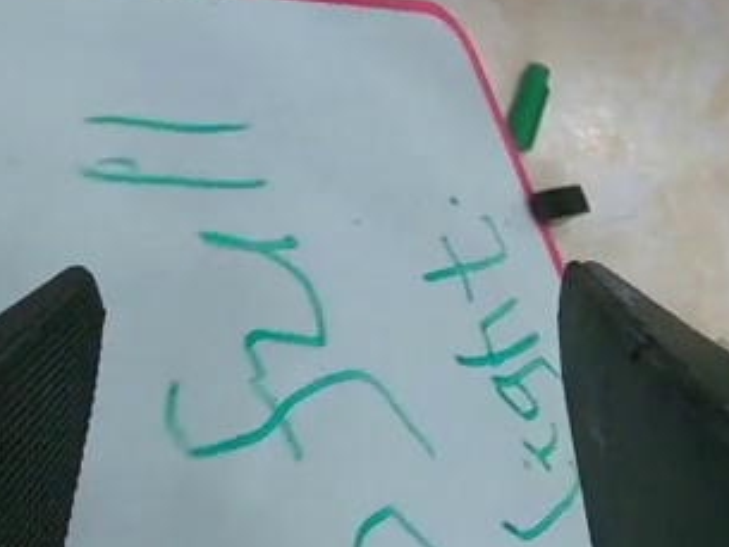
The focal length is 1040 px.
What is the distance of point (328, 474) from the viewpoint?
284 mm

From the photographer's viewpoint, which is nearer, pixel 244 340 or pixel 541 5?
pixel 244 340

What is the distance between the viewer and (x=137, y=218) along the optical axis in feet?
0.85

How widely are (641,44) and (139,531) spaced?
0.34 meters

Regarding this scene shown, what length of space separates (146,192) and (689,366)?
0.18 m

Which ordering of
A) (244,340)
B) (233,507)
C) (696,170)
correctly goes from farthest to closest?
1. (696,170)
2. (244,340)
3. (233,507)

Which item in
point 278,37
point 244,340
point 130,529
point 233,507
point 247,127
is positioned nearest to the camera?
point 130,529

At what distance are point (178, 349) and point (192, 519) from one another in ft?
0.13

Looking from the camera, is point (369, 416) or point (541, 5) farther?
point (541, 5)

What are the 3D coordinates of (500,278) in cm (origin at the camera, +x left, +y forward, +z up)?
(-5.1, 39.2, -0.1)

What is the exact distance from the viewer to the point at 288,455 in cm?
27.4

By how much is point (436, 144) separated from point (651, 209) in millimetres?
131

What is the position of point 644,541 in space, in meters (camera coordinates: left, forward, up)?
(-0.029, 0.112, -0.027)

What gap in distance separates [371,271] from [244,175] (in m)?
0.06

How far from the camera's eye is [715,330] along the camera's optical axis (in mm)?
465

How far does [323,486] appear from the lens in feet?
0.92

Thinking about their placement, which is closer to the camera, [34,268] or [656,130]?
[34,268]

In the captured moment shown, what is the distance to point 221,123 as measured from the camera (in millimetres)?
294

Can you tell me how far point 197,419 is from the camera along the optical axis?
25.3 centimetres

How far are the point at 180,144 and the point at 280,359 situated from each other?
64 millimetres

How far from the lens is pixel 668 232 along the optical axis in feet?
1.54

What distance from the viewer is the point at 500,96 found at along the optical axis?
1.536 ft

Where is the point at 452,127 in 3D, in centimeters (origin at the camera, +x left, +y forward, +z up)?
(-3.5, 40.5, 5.8)
